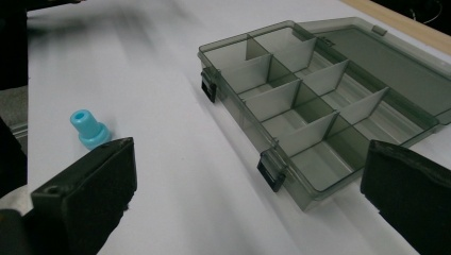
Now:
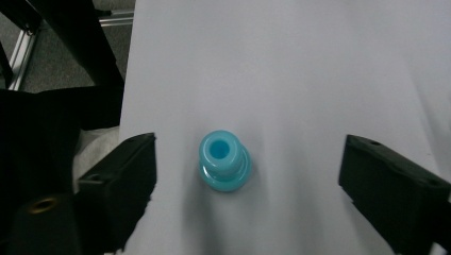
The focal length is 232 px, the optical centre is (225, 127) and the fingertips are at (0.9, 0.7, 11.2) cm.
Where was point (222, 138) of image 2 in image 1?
[81, 111]
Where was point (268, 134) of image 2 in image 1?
[119, 118]
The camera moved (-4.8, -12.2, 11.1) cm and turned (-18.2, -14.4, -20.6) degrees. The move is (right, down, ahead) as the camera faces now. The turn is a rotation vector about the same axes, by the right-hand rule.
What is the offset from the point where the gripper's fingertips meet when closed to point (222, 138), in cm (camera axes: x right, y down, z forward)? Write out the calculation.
In image 1: (81, 111)
Lens distortion: small
With the camera's turn undone = (81, 111) rotated by (18.2, 14.4, 20.6) degrees = (168, -1)
Disparity in y = -1 - 138 = -139 px
Pixels from centre = -1 - 127 = -128 px
Depth = (focal length * move down - pixels from centre * move ahead) / disparity = (232 * (-12.2) - (-128) * 11.1) / (-139) = (-2830.4 - (-1420.8)) / (-139) = -1409.6 / (-139) = 10.1 cm
Right of the camera = (x - centre x) * depth / focal length = (222 - 225) * 10.1 / 232 = -0.1 cm
Down from the camera = (y - centre y) * depth / focal length = (138 - 127) * 10.1 / 232 = 0.5 cm
From the fingertips = (right, down, depth) - fingertips = (-0.1, 0.5, 10.1) - (0.9, 0.7, 11.2) = (-1.0, -0.2, -1.1) cm
Would the fingertips close on that exact spot? yes
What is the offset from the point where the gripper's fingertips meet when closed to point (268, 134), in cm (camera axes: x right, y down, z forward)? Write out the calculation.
In image 1: (119, 118)
Lens distortion: small
With the camera's turn undone = (119, 118) rotated by (18.2, 14.4, 20.6) degrees = (200, 18)
Disparity in y = 18 - 134 = -116 px
Pixels from centre = 18 - 127 = -109 px
Depth = (focal length * move down - pixels from centre * move ahead) / disparity = (232 * (-12.2) - (-109) * 11.1) / (-116) = (-2830.4 - (-1209.9)) / (-116) = -1620.5 / (-116) = 14.0 cm
Right of the camera = (x - centre x) * depth / focal length = (268 - 225) * 14.0 / 232 = 2.6 cm
Down from the camera = (y - centre y) * depth / focal length = (134 - 127) * 14.0 / 232 = 0.4 cm
From the fingertips = (right, down, depth) - fingertips = (2.6, 0.4, 14.0) - (0.9, 0.7, 11.2) = (1.7, -0.3, 2.8) cm
Would the fingertips close on that exact spot? no
